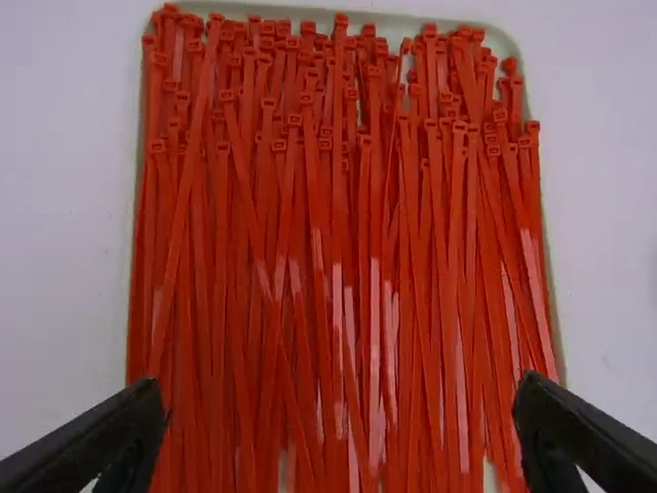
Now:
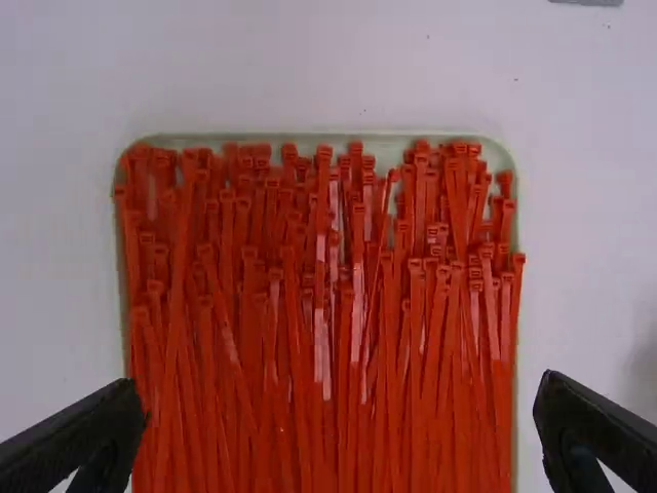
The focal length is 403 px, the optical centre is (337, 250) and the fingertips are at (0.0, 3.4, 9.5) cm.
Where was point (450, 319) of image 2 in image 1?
[470, 181]
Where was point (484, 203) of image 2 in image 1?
[492, 82]
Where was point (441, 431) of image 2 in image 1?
[472, 301]
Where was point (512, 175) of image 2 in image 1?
[517, 59]
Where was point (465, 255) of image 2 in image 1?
[479, 123]
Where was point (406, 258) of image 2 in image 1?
[421, 121]
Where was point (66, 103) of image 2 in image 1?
out of view
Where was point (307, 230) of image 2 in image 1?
[325, 90]
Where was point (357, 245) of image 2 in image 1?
[374, 105]
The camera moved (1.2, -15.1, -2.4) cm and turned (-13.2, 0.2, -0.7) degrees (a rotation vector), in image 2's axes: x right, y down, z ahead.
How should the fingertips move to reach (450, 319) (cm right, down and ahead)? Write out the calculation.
In image 1: (470, 181)
Lens distortion: small
With the camera's turn undone = (470, 181) rotated by (13.2, -0.2, 0.7) degrees = (479, 82)
Parallax in y = 82 − 319 = -237 px
Pixels from centre = 82 − 250 = -168 px
Depth = (focal length × move down − pixels from centre × move ahead) ÷ parallax = (403 × (-15.1) − (-168) × (-2.4)) ÷ (-237) = (-6085.3 − 403.2) ÷ (-237) = -6488.5 ÷ (-237) = 27.4 cm
Right of the camera = (x − centre x) × depth ÷ focal length = (450 − 337) × 27.4 ÷ 403 = 7.7 cm
Down from the camera = (y − centre y) × depth ÷ focal length = (319 − 250) × 27.4 ÷ 403 = 4.7 cm
Offset = (right, down, depth) − fingertips = (7.7, 4.7, 27.4) − (0.0, 3.4, 9.5) = (7.7, 1.3, 17.9) cm
If I closed now, would that point be between the fingertips? no
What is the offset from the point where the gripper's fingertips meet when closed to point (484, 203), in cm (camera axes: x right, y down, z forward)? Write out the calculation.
In image 1: (492, 82)
Lens distortion: small
With the camera's turn undone = (492, 82) rotated by (13.2, -0.2, 0.7) degrees = (515, -38)
Parallax in y = -38 − 203 = -241 px
Pixels from centre = -38 − 250 = -288 px
Depth = (focal length × move down − pixels from centre × move ahead) ÷ parallax = (403 × (-15.1) − (-288) × (-2.4)) ÷ (-241) = (-6085.3 − 691.2) ÷ (-241) = -6776.5 ÷ (-241) = 28.1 cm
Right of the camera = (x − centre x) × depth ÷ focal length = (484 − 337) × 28.1 ÷ 403 = 10.2 cm
Down from the camera = (y − centre y) × depth ÷ focal length = (203 − 250) × 28.1 ÷ 403 = -3.3 cm
Offset = (right, down, depth) − fingertips = (10.2, -3.3, 28.1) − (0.0, 3.4, 9.5) = (10.2, -6.7, 18.6) cm
If I closed now, would that point be between the fingertips? no
